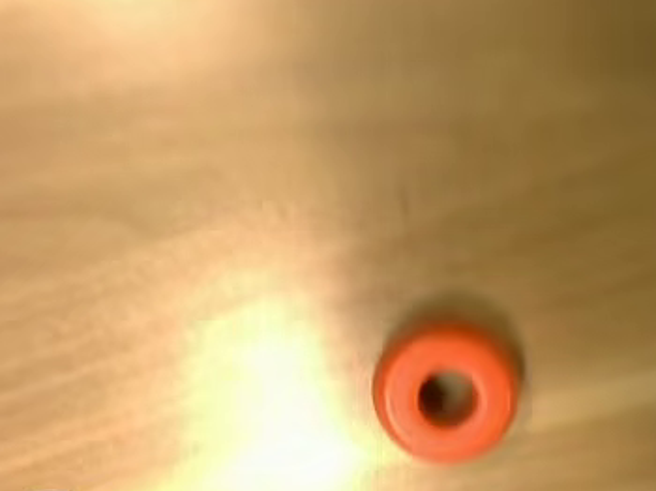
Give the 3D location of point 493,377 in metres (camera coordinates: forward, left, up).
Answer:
(0.199, -0.046, -0.037)

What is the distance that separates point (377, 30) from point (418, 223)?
0.186 feet

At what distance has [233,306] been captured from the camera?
0.747 feet

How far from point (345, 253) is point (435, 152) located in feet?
0.13

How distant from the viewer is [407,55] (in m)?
0.21

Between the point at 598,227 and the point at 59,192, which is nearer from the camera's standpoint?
the point at 598,227

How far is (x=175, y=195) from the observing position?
227 mm

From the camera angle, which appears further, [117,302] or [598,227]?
[117,302]

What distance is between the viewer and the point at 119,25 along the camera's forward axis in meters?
0.22

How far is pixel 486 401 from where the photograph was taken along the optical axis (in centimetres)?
20.0

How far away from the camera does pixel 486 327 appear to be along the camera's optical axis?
21.7cm

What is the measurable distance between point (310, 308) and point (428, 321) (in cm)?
3.6

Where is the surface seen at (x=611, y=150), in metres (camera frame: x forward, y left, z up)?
(0.208, -0.083, 0.028)

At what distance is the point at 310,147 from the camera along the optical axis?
22.0cm

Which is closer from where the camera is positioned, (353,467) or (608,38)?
(608,38)

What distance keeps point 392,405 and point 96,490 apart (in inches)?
4.07

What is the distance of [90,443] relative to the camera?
0.24 m

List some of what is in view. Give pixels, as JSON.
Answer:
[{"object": "orange ring", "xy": [450, 392]}]
